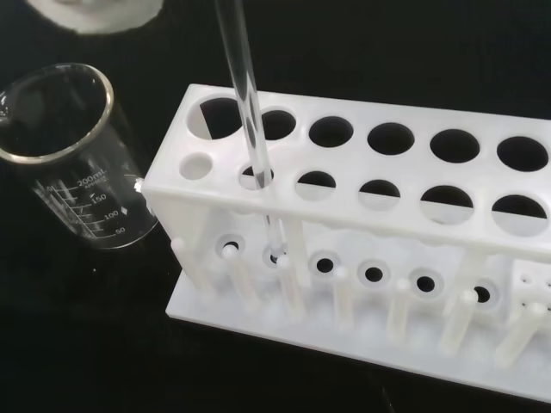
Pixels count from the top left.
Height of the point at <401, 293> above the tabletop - 2.3 inches
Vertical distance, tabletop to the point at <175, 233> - 1.9 inches
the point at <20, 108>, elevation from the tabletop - 3.3 inches
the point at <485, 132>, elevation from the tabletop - 3.4 inches
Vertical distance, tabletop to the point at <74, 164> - 3.3 inches
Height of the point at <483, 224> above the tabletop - 3.4 inches
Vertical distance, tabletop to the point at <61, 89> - 3.4 inches
